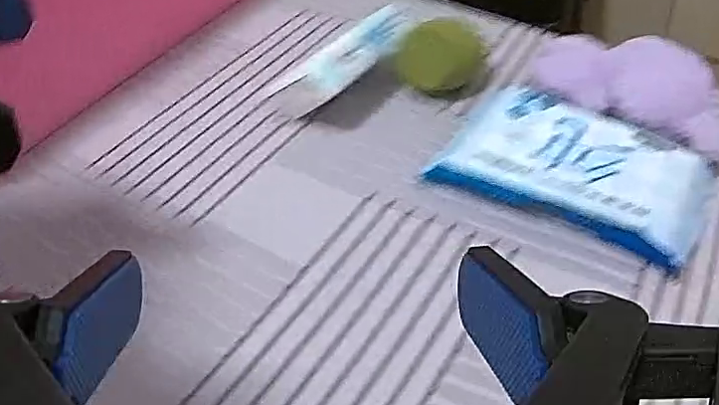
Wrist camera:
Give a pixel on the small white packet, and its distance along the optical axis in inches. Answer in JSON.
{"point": [348, 66], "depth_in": 14.3}
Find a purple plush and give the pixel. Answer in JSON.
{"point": [636, 76]}
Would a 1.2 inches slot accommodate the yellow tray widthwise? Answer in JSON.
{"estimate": null}
